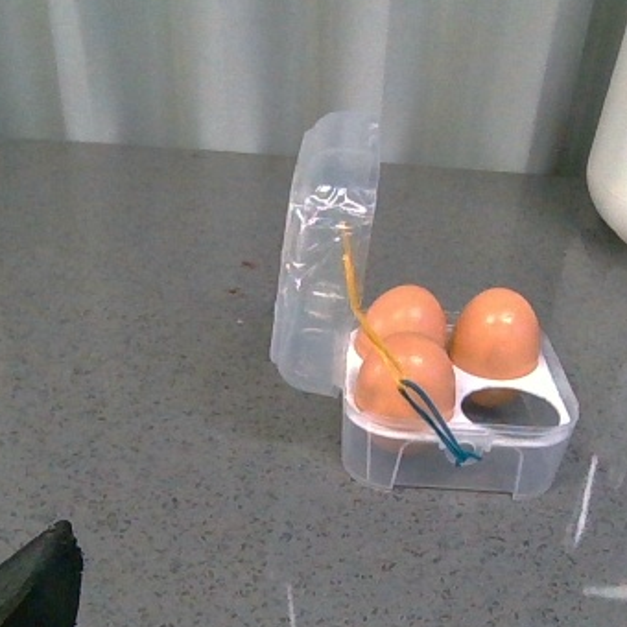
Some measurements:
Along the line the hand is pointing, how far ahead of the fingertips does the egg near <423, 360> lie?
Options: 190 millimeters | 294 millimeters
190 millimeters
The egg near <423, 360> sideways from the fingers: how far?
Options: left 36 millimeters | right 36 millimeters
right 36 millimeters
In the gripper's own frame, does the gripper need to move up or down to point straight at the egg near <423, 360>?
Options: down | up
down
